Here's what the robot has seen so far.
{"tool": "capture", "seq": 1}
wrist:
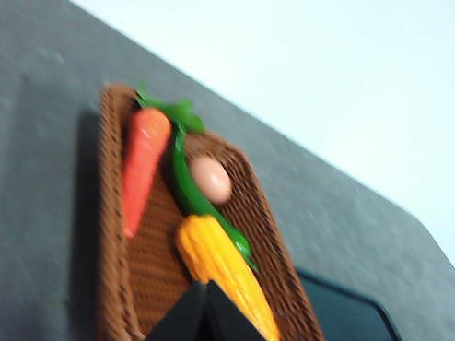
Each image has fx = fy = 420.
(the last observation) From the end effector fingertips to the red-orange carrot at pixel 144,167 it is 265 millimetres.
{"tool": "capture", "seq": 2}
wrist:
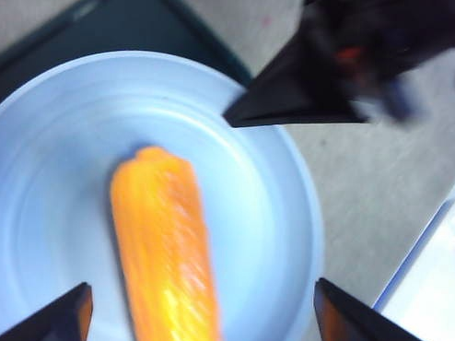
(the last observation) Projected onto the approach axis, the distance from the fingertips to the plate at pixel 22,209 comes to 120 millimetres.
